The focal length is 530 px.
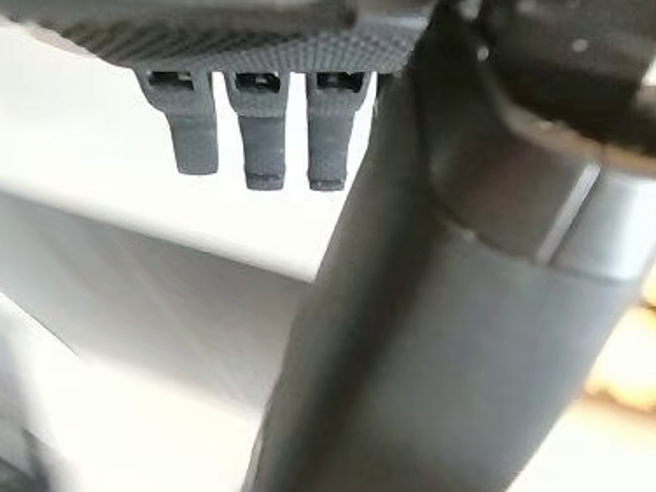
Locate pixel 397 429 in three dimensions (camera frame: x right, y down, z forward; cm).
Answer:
(1.1, 2.8, 8.3)

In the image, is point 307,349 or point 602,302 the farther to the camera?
point 307,349

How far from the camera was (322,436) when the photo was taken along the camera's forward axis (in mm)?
89

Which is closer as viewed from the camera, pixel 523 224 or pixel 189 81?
pixel 523 224

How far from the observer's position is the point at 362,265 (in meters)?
0.08

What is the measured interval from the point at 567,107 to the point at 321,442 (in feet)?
0.21

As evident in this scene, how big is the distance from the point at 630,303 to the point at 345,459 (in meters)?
0.05

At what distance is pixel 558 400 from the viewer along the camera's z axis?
77 mm

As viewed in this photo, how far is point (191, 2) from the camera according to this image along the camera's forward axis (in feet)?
0.18

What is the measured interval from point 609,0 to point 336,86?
0.309 feet

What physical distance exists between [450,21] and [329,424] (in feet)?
0.20

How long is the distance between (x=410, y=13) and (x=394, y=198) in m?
0.02

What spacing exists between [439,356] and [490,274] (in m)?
0.01

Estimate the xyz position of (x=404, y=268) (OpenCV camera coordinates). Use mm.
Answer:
(10, 3, 70)

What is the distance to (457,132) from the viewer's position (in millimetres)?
60

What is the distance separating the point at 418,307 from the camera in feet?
0.23

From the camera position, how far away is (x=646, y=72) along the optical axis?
0.07 m

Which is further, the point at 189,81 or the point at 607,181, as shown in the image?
the point at 189,81

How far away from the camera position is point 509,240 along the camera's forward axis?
2.48 inches

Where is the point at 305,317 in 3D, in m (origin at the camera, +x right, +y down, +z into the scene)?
(-0.004, 0.013, 0.101)

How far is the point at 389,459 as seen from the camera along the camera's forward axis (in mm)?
87
